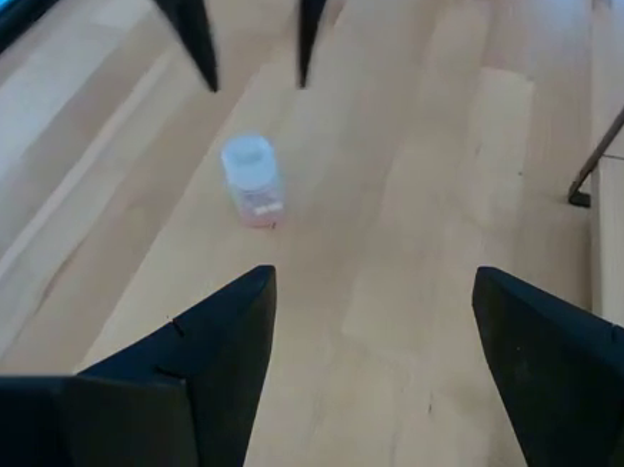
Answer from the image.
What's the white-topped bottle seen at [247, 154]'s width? 3.2 cm
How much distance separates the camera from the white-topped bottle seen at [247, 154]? 28.6 cm
